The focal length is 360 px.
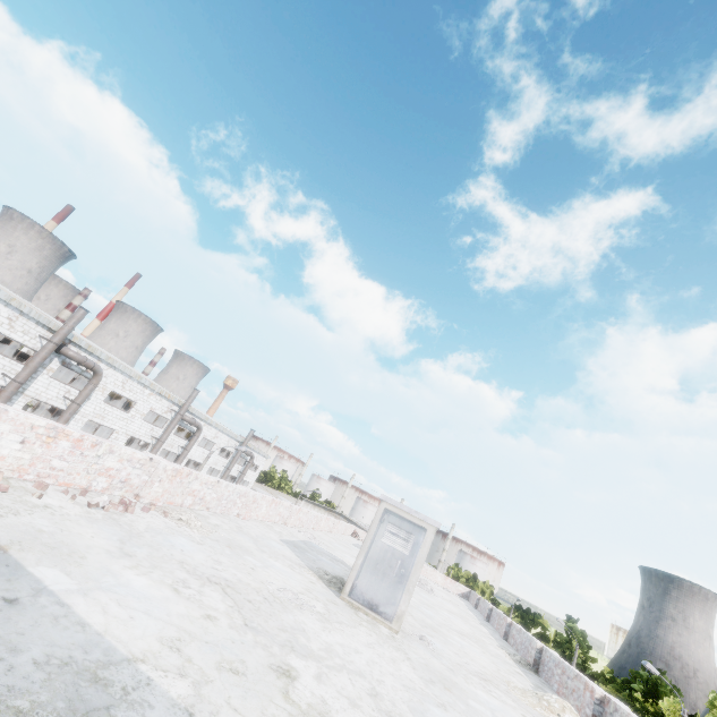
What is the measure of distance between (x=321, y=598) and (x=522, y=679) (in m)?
6.93

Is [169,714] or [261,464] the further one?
[261,464]

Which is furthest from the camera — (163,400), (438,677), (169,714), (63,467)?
(163,400)

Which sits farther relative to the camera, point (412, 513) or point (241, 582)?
point (412, 513)

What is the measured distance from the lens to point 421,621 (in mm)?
10190

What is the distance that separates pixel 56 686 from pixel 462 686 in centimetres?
666

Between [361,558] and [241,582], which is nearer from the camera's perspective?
[241,582]

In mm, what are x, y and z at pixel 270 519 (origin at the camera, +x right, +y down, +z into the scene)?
(-3297, 6027, 13456)

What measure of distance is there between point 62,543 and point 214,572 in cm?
221

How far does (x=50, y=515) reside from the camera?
4.39m

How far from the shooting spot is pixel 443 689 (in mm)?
5695

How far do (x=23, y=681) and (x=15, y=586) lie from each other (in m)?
1.07

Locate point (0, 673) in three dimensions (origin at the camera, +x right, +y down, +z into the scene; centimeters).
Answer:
(-206, 182, 208)

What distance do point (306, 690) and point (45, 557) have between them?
9.31 feet

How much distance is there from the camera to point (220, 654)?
3422mm

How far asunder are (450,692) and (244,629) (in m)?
3.82

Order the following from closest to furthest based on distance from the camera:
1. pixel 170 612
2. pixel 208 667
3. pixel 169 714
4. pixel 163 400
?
1. pixel 169 714
2. pixel 208 667
3. pixel 170 612
4. pixel 163 400

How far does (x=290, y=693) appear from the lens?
3393mm

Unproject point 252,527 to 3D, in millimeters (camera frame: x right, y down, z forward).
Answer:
(-3129, 4983, 10604)

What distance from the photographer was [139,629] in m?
3.15

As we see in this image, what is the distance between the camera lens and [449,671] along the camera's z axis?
683cm

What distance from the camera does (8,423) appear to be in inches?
182

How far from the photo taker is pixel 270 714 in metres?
2.96
